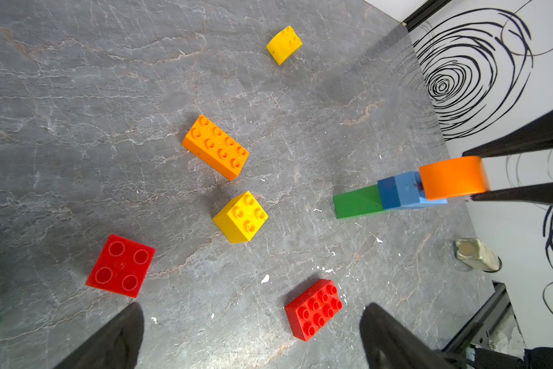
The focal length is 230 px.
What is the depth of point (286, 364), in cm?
23.3
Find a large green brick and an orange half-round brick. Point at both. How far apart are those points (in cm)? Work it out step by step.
Large green brick: at (358, 202), depth: about 29.1 cm
Orange half-round brick: at (455, 177), depth: about 20.4 cm
Gap across the image: about 5.5 cm
Depth gap = 29.1 - 20.4 = 8.7 cm
Straight-line distance = sqrt(gap across the image^2 + depth gap^2) = sqrt(5.5^2 + 8.7^2) = 10.3 cm
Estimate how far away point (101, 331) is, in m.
0.07
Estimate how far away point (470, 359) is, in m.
0.40
